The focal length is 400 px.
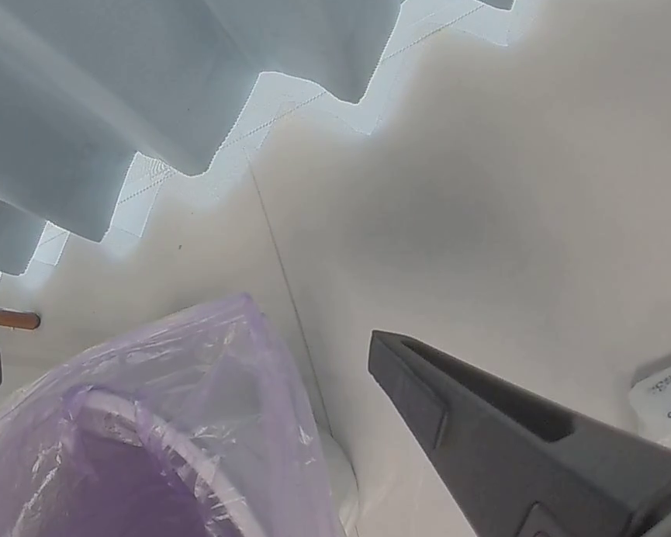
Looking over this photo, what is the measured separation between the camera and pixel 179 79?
1.104 ft

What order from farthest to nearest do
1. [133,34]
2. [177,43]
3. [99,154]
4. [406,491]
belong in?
[99,154]
[406,491]
[177,43]
[133,34]

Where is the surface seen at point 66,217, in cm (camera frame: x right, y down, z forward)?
(-31.9, -4.8, 40.9)

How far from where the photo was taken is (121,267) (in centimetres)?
49.4

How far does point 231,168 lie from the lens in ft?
1.576

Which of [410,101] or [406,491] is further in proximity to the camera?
[410,101]

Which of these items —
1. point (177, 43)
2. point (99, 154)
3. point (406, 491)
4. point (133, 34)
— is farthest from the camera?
point (99, 154)

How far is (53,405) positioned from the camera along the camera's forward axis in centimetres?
19.2

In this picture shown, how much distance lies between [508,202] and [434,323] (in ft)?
0.428

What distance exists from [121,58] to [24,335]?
19.43 inches

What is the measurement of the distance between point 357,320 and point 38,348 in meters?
0.466

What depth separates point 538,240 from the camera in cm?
38.1

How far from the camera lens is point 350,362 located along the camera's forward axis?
405mm

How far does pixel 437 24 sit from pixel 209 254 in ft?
1.286

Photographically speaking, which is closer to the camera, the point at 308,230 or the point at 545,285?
the point at 545,285

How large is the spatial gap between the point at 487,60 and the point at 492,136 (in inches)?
3.72

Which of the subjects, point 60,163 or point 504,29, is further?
point 504,29

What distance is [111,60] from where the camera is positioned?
0.260 metres

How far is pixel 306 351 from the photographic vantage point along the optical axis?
41.7 centimetres

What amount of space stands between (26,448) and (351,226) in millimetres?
345

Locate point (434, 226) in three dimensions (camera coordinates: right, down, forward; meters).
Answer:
(0.098, -0.038, 0.409)

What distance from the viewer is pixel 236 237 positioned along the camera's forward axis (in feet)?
1.509

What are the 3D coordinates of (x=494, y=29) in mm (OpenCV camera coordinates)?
(204, -257, 424)
